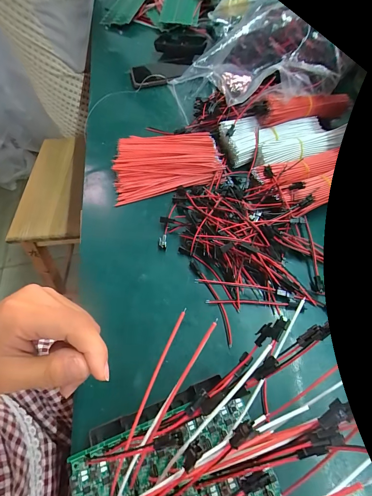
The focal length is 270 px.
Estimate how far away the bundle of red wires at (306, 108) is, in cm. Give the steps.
Edges: (253, 113), (350, 100)
Real size ≈ 13.9 cm
Size in the image = √((350 − 253)² + (113 − 100)²) = 98 px
Depth = focal length × real size / size in the image = 270 × 13.9 / 98 = 38.3 cm
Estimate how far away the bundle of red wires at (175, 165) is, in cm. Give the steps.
Edges: (114, 182), (220, 155)
Real size ≈ 16.0 cm
Size in the image = √((220 − 114)² + (182 − 155)²) = 109 px
Depth = focal length × real size / size in the image = 270 × 16.0 / 109 = 39.6 cm
